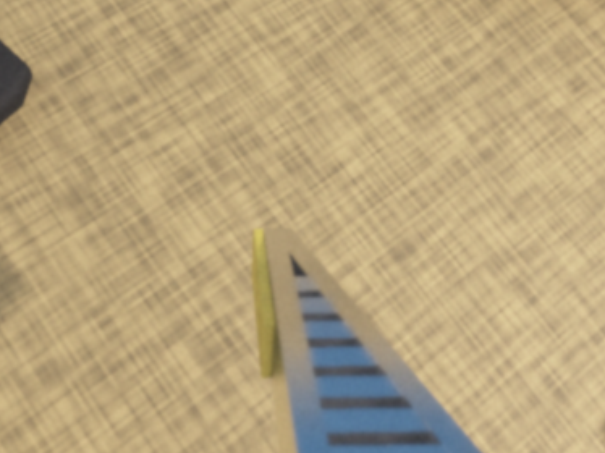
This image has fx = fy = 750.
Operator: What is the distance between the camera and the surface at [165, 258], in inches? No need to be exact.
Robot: 6 inches.
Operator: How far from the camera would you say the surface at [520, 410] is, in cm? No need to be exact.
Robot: 17 centimeters.
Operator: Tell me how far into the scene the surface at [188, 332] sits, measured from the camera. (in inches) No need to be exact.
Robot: 6 inches.
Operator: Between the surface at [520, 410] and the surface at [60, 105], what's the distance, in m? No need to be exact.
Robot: 0.12 meters.
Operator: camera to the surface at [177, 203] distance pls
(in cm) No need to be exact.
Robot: 16 centimeters.
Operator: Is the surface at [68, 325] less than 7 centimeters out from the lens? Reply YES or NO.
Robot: NO.
